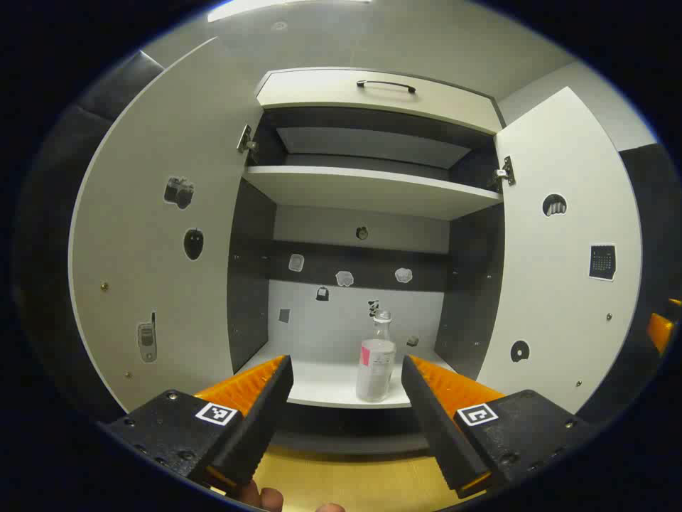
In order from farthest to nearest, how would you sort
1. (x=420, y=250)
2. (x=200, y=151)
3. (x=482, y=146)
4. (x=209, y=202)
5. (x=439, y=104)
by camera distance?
(x=420, y=250)
(x=482, y=146)
(x=439, y=104)
(x=209, y=202)
(x=200, y=151)

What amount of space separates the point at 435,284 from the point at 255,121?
0.63 metres

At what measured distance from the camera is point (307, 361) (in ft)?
1.65

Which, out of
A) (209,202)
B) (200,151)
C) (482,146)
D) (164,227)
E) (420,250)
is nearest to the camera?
(164,227)

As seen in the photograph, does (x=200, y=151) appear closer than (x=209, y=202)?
Yes

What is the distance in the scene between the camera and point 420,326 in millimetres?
588

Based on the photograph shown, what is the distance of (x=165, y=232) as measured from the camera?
0.20 m

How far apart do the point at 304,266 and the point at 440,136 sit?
1.652 feet

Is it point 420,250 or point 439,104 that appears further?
point 420,250

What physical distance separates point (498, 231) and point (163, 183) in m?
0.53

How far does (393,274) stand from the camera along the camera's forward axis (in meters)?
0.60

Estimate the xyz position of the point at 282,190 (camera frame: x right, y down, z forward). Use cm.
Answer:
(-13.1, -16.4, 47.7)

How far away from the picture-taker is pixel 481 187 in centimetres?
42.6

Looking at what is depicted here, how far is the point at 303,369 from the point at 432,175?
0.69m

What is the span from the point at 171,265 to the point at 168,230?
1.86 inches

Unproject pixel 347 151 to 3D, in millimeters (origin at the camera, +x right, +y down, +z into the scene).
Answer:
(14, -330, 570)

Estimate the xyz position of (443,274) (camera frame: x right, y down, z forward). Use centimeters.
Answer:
(28.9, 6.0, 59.4)

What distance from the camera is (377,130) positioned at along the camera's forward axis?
1.435ft

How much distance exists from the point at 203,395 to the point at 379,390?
0.34 meters

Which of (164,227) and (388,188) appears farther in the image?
(388,188)

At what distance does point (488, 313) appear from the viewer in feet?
1.17

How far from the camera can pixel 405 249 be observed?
1.972 feet

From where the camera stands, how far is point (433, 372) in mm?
115
